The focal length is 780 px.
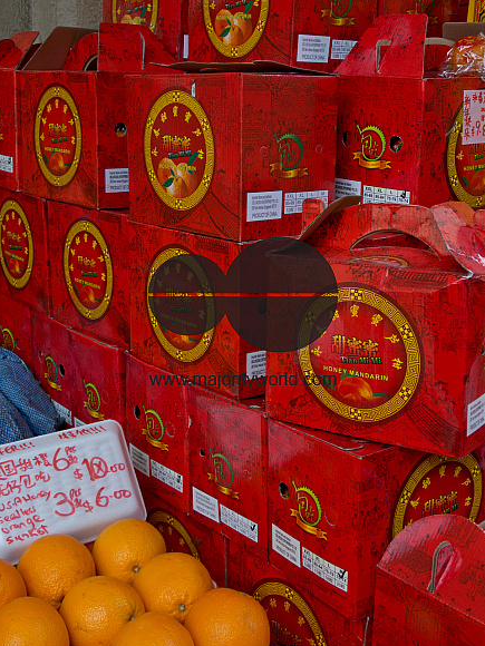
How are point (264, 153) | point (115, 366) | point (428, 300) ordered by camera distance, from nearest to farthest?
point (428, 300) → point (264, 153) → point (115, 366)

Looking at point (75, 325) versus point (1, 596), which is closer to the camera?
point (1, 596)

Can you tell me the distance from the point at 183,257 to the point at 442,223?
1.74ft

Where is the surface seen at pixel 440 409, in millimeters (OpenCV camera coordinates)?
(286, 124, 1125)

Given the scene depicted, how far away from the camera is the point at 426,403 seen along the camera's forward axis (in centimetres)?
114

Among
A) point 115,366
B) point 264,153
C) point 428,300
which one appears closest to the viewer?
point 428,300

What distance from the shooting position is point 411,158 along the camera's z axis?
4.66 feet

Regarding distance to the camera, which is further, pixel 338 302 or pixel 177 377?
pixel 177 377

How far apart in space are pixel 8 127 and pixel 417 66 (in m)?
1.17

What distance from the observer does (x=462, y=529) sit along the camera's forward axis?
1.13 meters

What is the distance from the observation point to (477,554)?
1108 millimetres

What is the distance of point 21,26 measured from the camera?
3141mm

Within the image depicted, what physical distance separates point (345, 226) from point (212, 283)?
0.28 m

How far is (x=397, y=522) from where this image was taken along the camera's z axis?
1.26m

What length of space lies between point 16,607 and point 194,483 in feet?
1.77

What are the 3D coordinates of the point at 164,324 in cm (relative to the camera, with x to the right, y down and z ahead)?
(-16, 0, 158)

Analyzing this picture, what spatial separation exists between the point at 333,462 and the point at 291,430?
0.36ft

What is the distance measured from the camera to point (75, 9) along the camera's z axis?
3.00 m

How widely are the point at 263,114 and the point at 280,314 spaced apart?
35 cm

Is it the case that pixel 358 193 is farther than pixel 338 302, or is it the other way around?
pixel 358 193

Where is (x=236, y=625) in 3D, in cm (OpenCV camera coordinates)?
(-1, 44, 114)

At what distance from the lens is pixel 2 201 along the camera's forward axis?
2211mm

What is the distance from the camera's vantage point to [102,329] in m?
1.84
